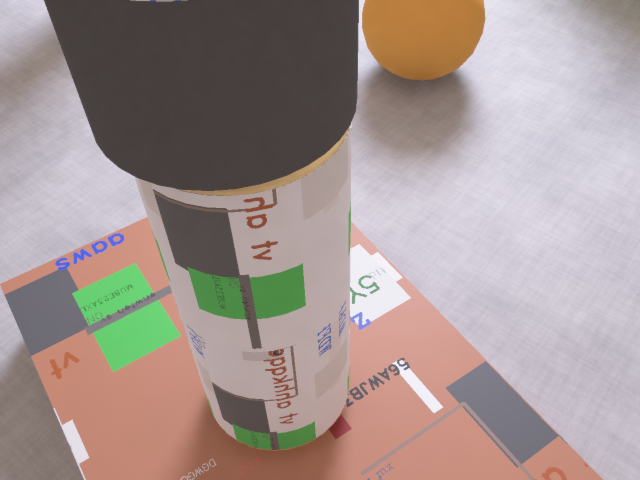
Q1. Along the viewing direction, how far away is the spot at (517, 47) in cm? Tell me briefly.
A1. Along the camera's viewing axis, the spot at (517, 47) is 45.6 cm out.

Q2. Along the viewing direction, how far away is the spot at (507, 390) in cm? Tell me briefly.
A2. Along the camera's viewing axis, the spot at (507, 390) is 24.6 cm out.

Q3. Along the viewing direction, how far away is the spot at (269, 348) in cm? Tell me briefly.
A3. Along the camera's viewing axis, the spot at (269, 348) is 17.9 cm out.

Q4. Along the viewing direction, how far away is the spot at (333, 292) in cm? Tell me briefly.
A4. Along the camera's viewing axis, the spot at (333, 292) is 17.8 cm out.

Q5. Along the viewing direction, how far away is the spot at (392, 7) in cm? Tell me briefly.
A5. Along the camera's viewing axis, the spot at (392, 7) is 38.6 cm out.

Q6. Along the viewing direction, how far away is the spot at (254, 361) in cm? Tell me briefly.
A6. Along the camera's viewing axis, the spot at (254, 361) is 18.4 cm out.

Q7. What's the distance from my viewpoint to the spot at (574, 148) in cm? Tell me briefly.
A7. Relative to the camera, the spot at (574, 148) sits at a depth of 38.4 cm.

Q8. How far is the spot at (269, 348) away from the spot at (574, 148) in cm? Tell me briefly.
A8. A string stretched from the spot at (269, 348) to the spot at (574, 148) would measure 27.5 cm.

